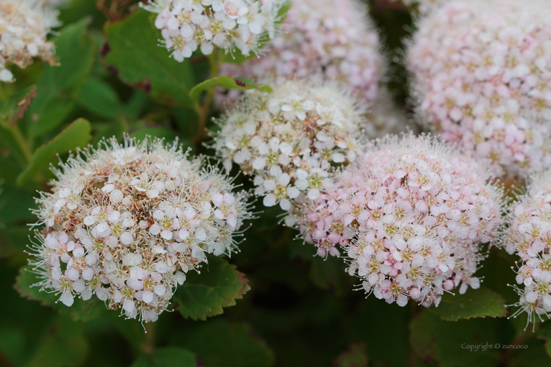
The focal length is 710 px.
Nearer to camera: the dense floral dome at [132, 225], or the green stem at [209, 96]?
[A] the dense floral dome
[B] the green stem
-> A
Length of the straight line joining the dense floral dome at [132, 225] and the green leaf at [61, 80]?
[A] 2.5 in
[B] 7.0 in
[C] 4.2 in
[D] 11.9 in
-> A
Depth reading at the pink flower cluster at [408, 219]?
[A] 5.5 in
[B] 3.3 in
-> A
